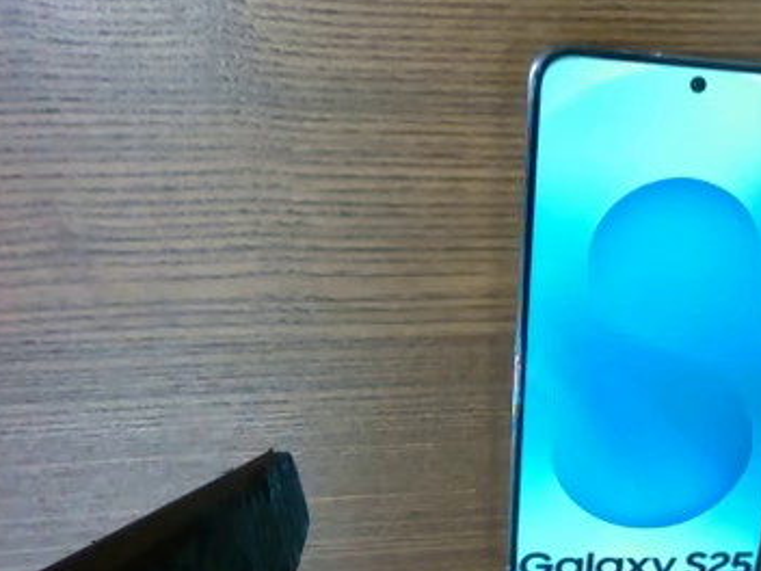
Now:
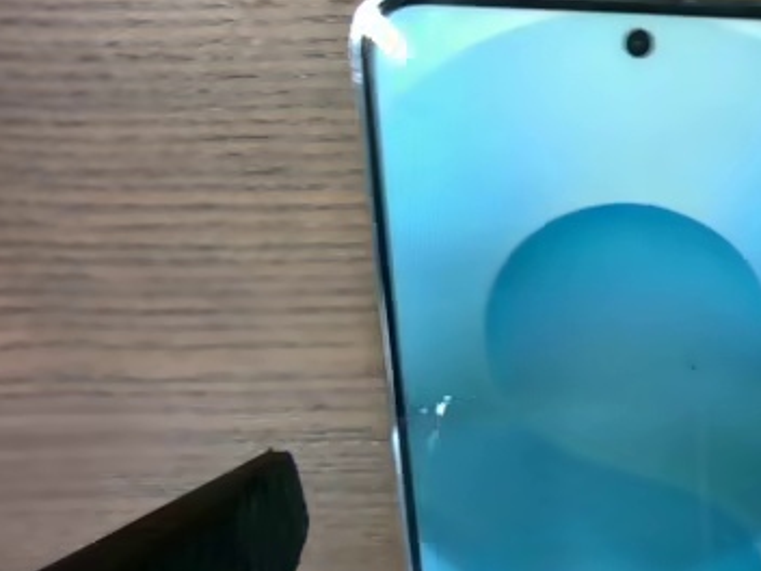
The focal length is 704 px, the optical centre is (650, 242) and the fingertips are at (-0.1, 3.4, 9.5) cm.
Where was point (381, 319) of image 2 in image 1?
[518, 252]
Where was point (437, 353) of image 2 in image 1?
[556, 277]
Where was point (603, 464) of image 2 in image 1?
[653, 351]
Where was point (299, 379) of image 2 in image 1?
[444, 299]
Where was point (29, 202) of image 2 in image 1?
[278, 172]
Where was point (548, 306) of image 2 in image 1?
[630, 243]
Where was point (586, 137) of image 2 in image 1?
[664, 138]
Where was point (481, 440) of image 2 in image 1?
[579, 330]
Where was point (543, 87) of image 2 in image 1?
[642, 108]
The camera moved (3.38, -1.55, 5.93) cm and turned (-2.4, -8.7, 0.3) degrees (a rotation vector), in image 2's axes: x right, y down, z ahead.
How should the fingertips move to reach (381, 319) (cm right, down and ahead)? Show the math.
Same point in image 1: (518, 252)
Lens distortion: small
Corrected for the turn = (518, 252) rotated by (2.4, 8.7, -0.3) degrees = (626, 223)
Shift in x = 626 - 381 = 245 px
Pixels from centre = 626 - 650 = -24 px
Depth = (focal length × move right - pixels from centre × move ahead) / shift = (704 × 3.38 - (-24) × 5.93) / 245 = (2379.52 - (-142.32)) / 245 = 2521.84 / 245 = 10.3 cm
Right of the camera = (x - centre x) × depth / focal length = (381 - 650) × 10.3 / 704 = -3.9 cm
Down from the camera = (y - centre y) × depth / focal length = (319 - 242) × 10.3 / 704 = 1.1 cm
From the fingertips = (right, down, depth) - fingertips = (-3.9, 1.1, 10.3) - (-0.1, 3.4, 9.5) = (-3.8, -2.3, 0.8) cm
If I closed now, would that point be between the fingertips? no
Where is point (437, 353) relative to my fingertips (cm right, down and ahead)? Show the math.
Same point in image 1: (556, 277)
Lens distortion: small
Corrected for the turn = (556, 277) rotated by (2.4, 8.7, -0.3) degrees = (664, 247)
Shift in x = 664 - 437 = 227 px
Pixels from centre = 664 - 650 = 14 px
Depth = (focal length × move right - pixels from centre × move ahead) / shift = (704 × 3.38 - 14 × 5.93) / 227 = (2379.52 - 83.02) / 227 = 2296.5 / 227 = 10.1 cm
Right of the camera = (x - centre x) × depth / focal length = (437 - 650) × 10.1 / 704 = -3.1 cm
Down from the camera = (y - centre y) × depth / focal length = (353 - 242) × 10.1 / 704 = 1.6 cm
From the fingertips = (right, down, depth) - fingertips = (-3.1, 1.6, 10.1) - (-0.1, 3.4, 9.5) = (-3.0, -1.8, 0.6) cm
If I closed now, would that point be between the fingertips? maybe
